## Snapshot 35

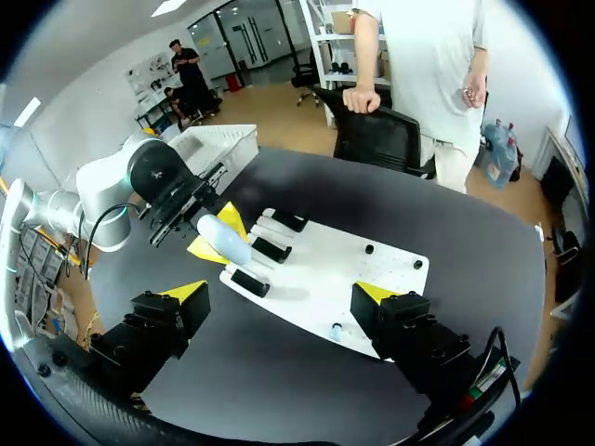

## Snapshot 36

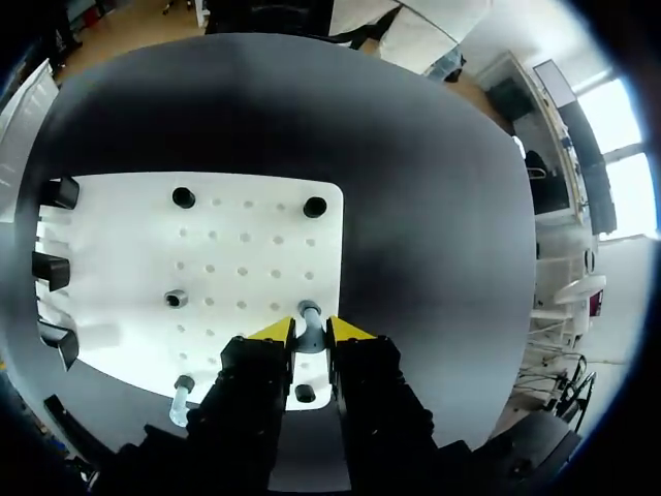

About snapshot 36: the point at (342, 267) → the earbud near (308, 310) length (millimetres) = 44
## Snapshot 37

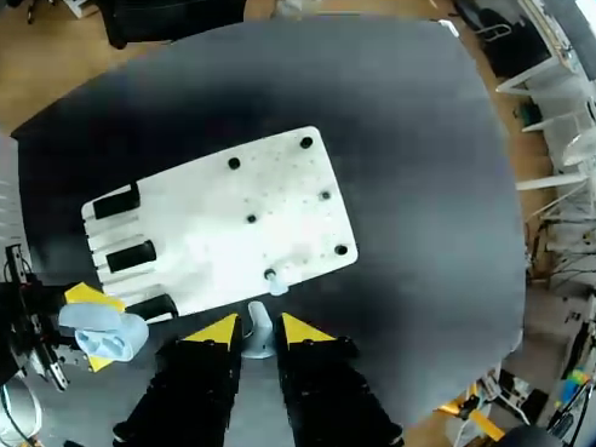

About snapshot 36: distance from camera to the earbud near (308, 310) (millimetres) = 111
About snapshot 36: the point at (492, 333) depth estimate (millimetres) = 184
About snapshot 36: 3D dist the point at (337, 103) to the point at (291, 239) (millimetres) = 122
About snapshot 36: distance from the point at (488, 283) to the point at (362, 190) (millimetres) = 179
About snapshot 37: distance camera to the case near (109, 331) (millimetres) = 107
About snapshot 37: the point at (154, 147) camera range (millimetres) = 251
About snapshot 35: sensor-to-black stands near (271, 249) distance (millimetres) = 288
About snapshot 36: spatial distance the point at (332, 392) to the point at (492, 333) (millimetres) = 207
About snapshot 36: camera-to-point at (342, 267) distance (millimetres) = 144
